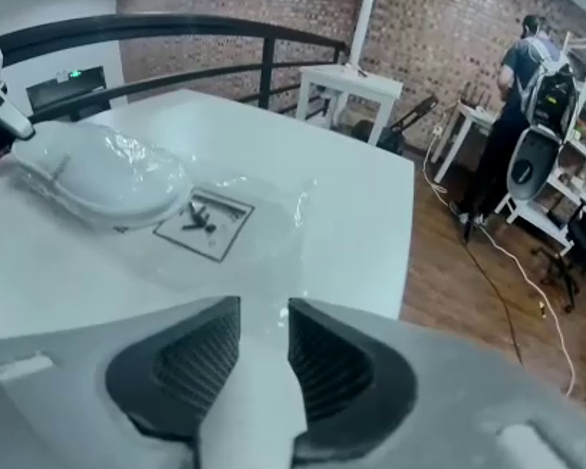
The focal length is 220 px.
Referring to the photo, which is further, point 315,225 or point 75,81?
point 75,81

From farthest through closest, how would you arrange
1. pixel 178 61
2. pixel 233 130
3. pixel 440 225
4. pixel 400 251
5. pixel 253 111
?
pixel 178 61 → pixel 440 225 → pixel 253 111 → pixel 233 130 → pixel 400 251

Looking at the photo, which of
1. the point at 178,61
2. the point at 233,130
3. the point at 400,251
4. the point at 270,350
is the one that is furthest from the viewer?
the point at 178,61

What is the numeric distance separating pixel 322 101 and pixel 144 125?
2.39 metres

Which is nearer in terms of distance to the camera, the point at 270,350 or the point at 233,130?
the point at 270,350

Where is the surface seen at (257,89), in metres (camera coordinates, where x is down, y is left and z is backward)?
(-2.035, 0.461, -2.604)

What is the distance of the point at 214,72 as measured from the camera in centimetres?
75.6

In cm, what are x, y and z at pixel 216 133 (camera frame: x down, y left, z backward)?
(-17.1, 13.0, -32.7)

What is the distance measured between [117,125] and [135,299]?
37.3 centimetres

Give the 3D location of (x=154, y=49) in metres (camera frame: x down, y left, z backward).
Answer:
(-3.286, 2.470, -2.532)

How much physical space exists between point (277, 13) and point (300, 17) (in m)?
0.31

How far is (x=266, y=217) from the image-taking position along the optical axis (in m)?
0.22

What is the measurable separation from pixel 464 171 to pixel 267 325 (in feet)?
10.03

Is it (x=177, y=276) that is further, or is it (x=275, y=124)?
(x=275, y=124)

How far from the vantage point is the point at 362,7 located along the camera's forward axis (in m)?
1.46

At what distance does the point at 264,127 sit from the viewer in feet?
1.19

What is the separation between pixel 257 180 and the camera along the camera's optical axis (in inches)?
10.29

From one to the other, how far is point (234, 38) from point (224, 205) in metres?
3.33

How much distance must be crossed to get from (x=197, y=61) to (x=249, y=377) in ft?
12.95

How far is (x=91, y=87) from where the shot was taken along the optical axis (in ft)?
7.75

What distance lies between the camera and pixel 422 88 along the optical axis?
1892mm

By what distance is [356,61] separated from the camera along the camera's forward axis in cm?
186.9

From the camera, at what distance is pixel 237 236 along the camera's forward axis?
0.20m
